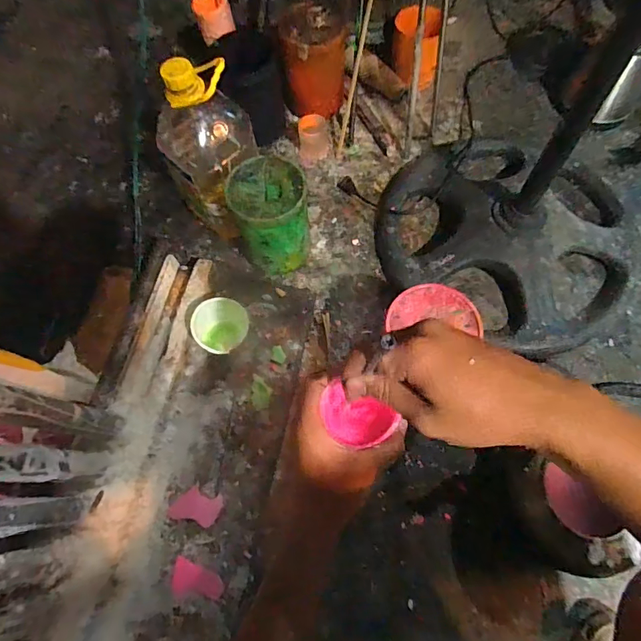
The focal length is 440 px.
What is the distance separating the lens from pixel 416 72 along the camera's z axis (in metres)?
0.832

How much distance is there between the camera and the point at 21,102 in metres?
1.212

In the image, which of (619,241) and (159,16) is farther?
(159,16)

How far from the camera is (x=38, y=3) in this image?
1.294 m

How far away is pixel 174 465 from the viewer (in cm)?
72.1

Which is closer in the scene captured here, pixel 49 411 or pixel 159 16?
pixel 49 411

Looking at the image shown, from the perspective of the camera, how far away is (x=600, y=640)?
599 millimetres

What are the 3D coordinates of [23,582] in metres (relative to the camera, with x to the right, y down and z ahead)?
(-0.343, 0.303, 0.510)

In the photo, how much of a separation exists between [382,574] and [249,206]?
61.4 cm

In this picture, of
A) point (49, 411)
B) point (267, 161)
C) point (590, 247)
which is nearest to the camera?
point (49, 411)

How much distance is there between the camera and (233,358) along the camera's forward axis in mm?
778

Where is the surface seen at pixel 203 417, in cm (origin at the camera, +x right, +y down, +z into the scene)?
(-19.8, 16.5, 74.9)

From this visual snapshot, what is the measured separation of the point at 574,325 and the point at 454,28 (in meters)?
0.765

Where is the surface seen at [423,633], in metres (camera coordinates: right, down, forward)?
(0.151, 0.459, 0.647)

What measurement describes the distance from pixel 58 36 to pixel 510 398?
61.15 inches

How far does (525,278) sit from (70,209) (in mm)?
990

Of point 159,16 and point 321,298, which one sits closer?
point 321,298

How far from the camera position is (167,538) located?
684mm

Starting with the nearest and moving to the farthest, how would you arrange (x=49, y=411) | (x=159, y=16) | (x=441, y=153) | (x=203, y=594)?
(x=49, y=411)
(x=203, y=594)
(x=441, y=153)
(x=159, y=16)

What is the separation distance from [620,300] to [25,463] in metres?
0.961

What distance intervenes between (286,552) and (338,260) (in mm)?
527

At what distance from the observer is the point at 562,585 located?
2.168 ft

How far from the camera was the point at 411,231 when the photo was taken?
89.9 cm
